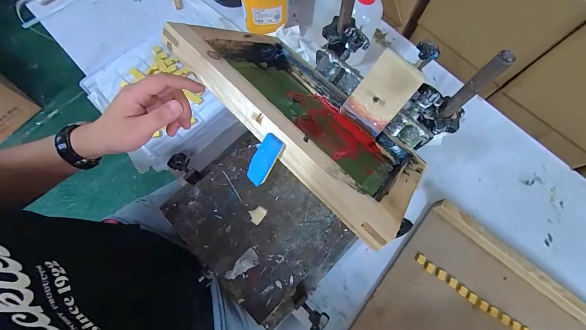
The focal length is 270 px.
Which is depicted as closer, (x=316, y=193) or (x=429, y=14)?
(x=316, y=193)

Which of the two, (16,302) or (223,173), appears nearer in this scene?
(16,302)

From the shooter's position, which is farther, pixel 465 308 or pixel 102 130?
pixel 465 308

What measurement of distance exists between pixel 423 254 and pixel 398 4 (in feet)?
2.88

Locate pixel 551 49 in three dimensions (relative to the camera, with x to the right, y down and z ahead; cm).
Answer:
(72.0, -32.2, 76.4)

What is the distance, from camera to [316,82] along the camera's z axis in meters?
0.41

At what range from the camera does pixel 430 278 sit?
1.582ft

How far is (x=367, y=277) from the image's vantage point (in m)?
0.49

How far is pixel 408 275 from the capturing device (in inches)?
19.16

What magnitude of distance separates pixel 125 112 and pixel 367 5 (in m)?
0.43

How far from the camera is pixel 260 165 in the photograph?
0.849 ft

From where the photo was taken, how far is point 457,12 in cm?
90.2

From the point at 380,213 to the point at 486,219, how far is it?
1.449 ft

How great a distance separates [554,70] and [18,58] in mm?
2138

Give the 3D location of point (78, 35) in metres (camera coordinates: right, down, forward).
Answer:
(-0.481, -0.291, 0.615)

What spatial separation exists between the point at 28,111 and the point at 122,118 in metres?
1.30

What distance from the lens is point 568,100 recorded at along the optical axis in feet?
2.67

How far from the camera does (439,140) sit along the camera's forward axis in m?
0.57

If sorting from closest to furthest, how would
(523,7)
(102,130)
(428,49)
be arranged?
(102,130), (428,49), (523,7)

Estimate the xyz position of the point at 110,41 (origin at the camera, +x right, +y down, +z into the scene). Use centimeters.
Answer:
(-40.4, -27.3, 60.8)

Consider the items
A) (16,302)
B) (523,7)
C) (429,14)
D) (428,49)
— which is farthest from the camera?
(429,14)

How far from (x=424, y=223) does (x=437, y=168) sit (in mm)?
119

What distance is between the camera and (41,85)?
1.35m
